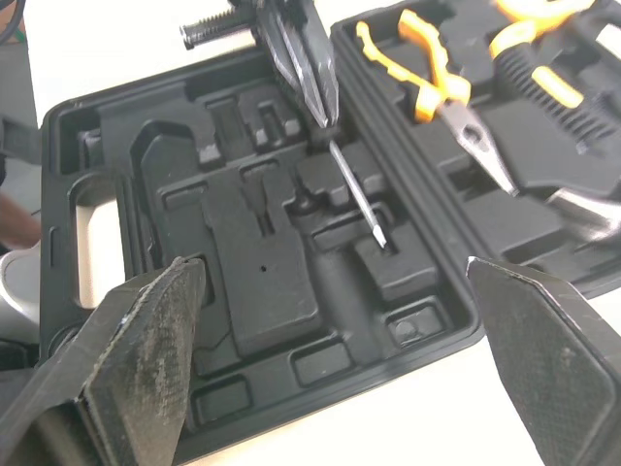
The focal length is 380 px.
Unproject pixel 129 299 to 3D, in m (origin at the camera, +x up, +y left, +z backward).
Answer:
(-0.012, 0.033, -0.069)

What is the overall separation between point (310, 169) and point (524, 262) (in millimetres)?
122

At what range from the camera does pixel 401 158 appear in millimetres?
209

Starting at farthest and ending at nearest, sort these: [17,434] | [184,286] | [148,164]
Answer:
[148,164], [184,286], [17,434]

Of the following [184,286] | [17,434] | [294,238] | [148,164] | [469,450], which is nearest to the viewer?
[17,434]

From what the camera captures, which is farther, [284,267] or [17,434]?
[284,267]

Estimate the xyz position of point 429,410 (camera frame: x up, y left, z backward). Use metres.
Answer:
(-0.076, -0.051, -0.165)

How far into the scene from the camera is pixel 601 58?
9.55 inches

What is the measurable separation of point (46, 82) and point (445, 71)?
31.3cm

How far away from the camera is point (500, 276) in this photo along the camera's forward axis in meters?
0.086

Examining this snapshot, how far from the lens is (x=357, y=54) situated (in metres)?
0.248

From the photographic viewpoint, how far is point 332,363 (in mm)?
173

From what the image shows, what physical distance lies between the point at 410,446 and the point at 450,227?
0.100 metres

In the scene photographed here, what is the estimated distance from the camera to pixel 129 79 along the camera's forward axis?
0.992 ft

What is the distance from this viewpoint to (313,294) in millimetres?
179

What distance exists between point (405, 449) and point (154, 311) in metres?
0.136

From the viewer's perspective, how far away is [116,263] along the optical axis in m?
0.211

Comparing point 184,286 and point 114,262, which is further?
point 114,262

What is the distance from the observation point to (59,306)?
0.587 feet

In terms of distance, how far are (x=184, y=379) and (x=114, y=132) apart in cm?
21.3

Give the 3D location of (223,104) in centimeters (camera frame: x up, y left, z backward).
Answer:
(9.0, 6.0, -25.9)

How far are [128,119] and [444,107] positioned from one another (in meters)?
0.203
